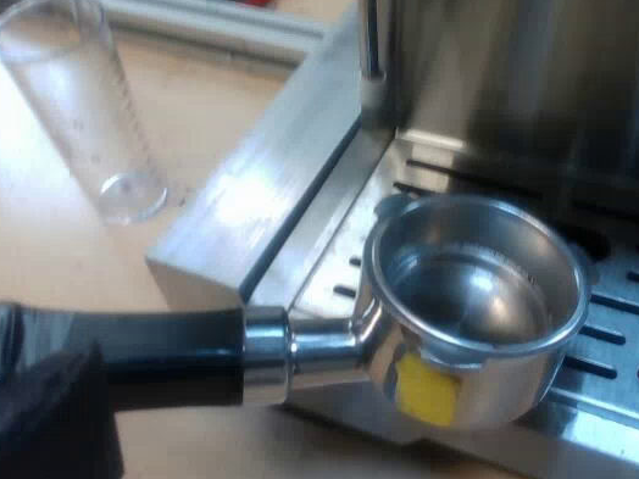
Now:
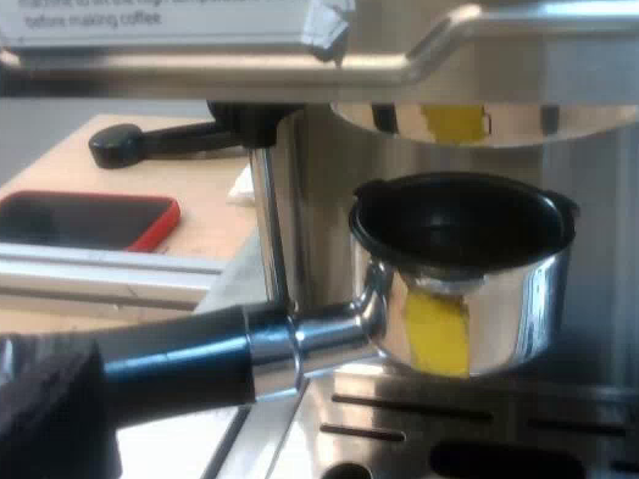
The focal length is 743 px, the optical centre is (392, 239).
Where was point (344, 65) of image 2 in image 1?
out of view
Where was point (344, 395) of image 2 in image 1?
[417, 160]
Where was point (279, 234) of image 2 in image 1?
[376, 8]
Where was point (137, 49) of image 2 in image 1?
out of view
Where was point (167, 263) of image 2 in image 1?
[275, 22]
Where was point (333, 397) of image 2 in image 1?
[408, 161]
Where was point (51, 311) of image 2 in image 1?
[172, 53]
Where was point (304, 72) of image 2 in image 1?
out of view
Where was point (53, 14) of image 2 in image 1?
out of view
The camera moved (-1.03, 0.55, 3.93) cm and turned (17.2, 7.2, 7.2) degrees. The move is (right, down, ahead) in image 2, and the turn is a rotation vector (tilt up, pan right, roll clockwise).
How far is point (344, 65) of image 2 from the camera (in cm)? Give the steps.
Same point in image 1: out of view, so can't triangulate
Depth by eye ≈ 13.0 cm
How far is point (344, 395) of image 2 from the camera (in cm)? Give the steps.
Same point in image 1: (417, 160)
Lens distortion: small
With the camera's turn undone = (417, 160) rotated by (-17.2, -7.2, -7.2) degrees = (327, 388)
Disparity in x = 327 − 344 = -17 px
Pixels from centre = 327 − 392 = -65 px
Depth = (focal length × move right − pixels from centre × move ahead) / disparity = (743 × (-1.03) − (-65) × 3.93) / (-17) = (-765.29 − (-255.45)) / (-17) = -509.84 / (-17) = 30.0 cm
